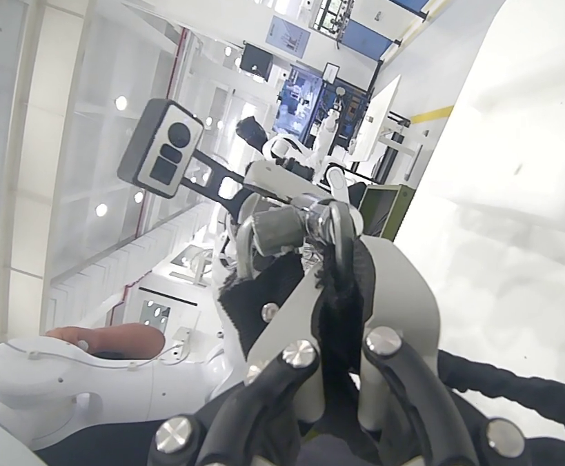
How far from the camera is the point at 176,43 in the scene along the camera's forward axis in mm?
5434

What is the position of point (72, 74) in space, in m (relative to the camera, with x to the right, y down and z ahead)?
(-1.986, -1.510, 3.577)

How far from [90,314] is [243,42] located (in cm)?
415.8

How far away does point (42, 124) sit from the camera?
3.637 meters

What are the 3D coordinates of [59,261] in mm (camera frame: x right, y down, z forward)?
(-2737, 365, 4498)

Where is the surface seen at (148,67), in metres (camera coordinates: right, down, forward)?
(-1.820, -2.272, 5.103)

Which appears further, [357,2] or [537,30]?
[357,2]

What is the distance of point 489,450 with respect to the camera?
5.7cm

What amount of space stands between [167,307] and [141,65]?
135.52 inches

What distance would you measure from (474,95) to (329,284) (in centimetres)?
48.3

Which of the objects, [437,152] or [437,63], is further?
[437,63]

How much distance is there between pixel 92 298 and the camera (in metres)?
4.799

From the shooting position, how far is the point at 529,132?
12.84 inches

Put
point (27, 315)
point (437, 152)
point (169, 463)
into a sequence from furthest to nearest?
point (27, 315) > point (437, 152) > point (169, 463)

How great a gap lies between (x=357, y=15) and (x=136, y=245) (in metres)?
4.525

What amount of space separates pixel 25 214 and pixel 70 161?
0.815 m

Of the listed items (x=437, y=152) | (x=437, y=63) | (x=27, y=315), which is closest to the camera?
(x=437, y=152)

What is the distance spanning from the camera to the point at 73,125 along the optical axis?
13.646 ft

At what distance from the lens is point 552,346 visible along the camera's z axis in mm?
221

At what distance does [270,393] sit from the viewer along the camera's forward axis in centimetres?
7.8

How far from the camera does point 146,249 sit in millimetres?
5528

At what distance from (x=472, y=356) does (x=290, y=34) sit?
16.753ft

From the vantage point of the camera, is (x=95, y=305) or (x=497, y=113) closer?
(x=497, y=113)
